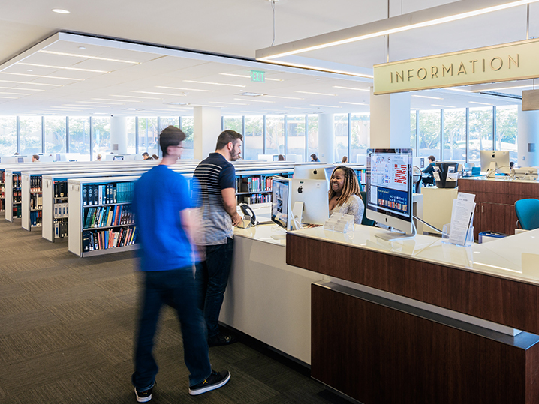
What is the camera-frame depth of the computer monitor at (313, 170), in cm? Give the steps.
Edge pixels: (293, 170), (332, 171)
True span across the view ≈ 34.5 cm
Apparent span = √((332 - 293)² + (171 - 170)²) = 39 px
Focal length ≈ 480 px
Distance = focal length · true span / apparent span = 480 · 34.5 / 39 = 424.6 cm
